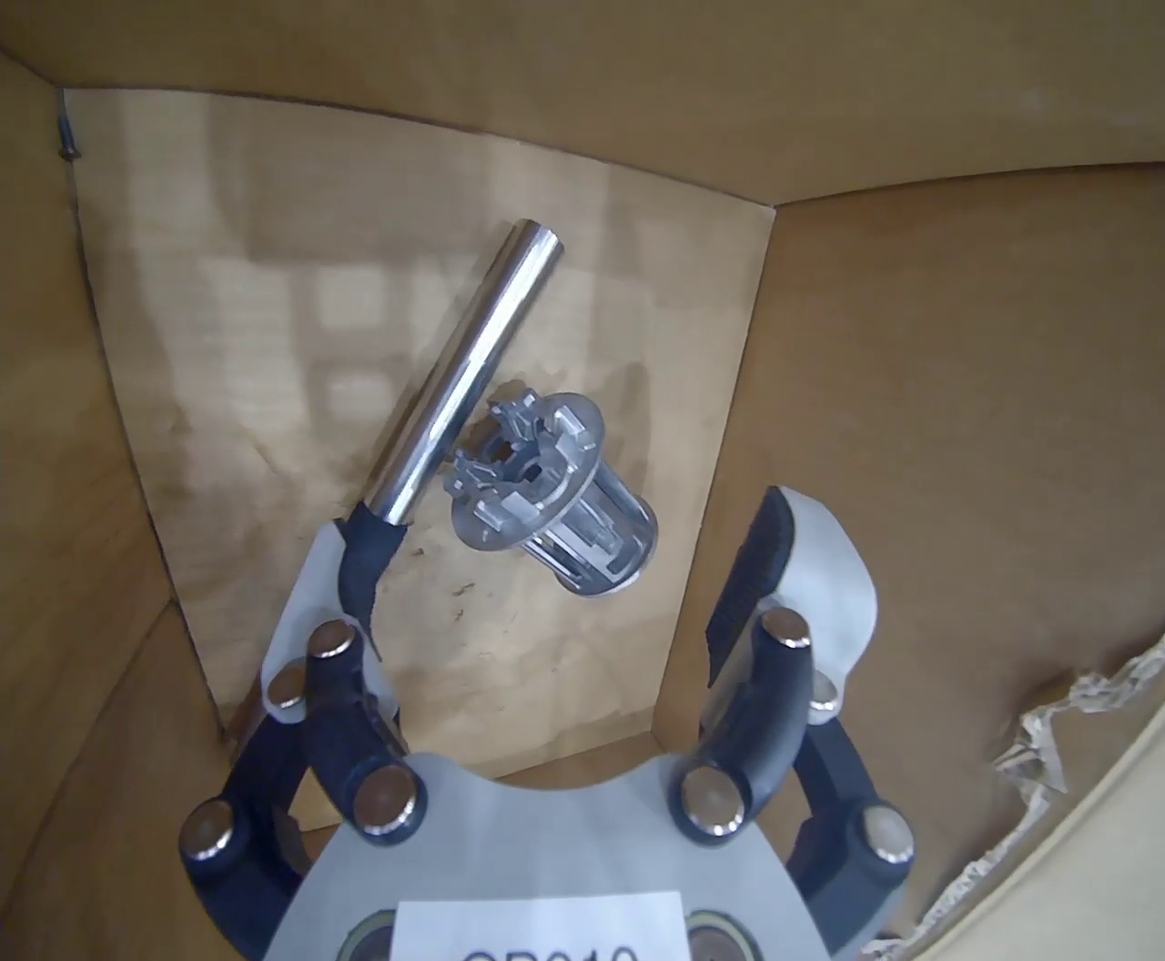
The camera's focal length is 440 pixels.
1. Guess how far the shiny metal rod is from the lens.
Estimated at 0.138 m.
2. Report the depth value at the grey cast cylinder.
Approximately 0.131 m.
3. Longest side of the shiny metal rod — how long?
0.106 m.
